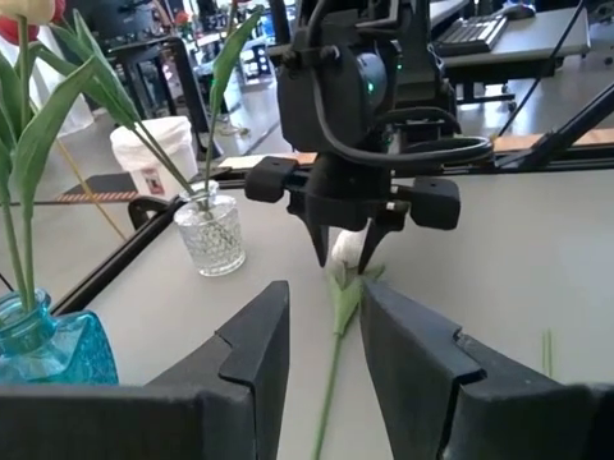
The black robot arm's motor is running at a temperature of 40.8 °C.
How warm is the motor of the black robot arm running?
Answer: The motor is running at 40.8 °C.
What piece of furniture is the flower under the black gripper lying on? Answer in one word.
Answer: Table
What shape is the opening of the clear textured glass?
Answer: Round
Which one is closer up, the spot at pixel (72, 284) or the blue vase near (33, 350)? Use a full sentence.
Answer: Between the spot at pixel (72, 284) and the blue vase near (33, 350), the lens is nearest to the blue vase near (33, 350).
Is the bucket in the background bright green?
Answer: No, it's white.
